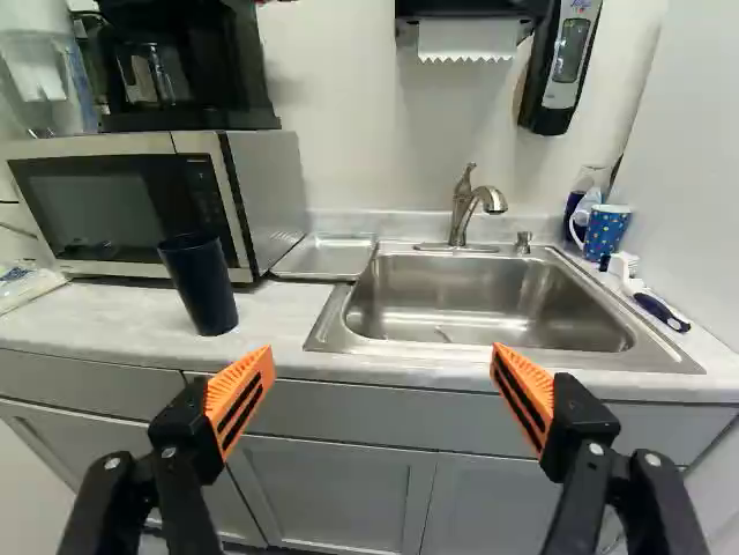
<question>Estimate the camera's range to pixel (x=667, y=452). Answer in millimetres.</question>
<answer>Roughly 455 mm.</answer>
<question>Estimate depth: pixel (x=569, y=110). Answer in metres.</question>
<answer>Roughly 0.669 m.</answer>
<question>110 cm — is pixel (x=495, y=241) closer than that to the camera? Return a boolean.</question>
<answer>True</answer>
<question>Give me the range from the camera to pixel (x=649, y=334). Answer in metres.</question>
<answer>Roughly 0.476 m.</answer>
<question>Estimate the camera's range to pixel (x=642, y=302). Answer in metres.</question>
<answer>Roughly 0.551 m.</answer>
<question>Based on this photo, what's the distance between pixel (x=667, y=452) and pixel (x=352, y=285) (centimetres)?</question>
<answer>Roughly 66.0 cm.</answer>
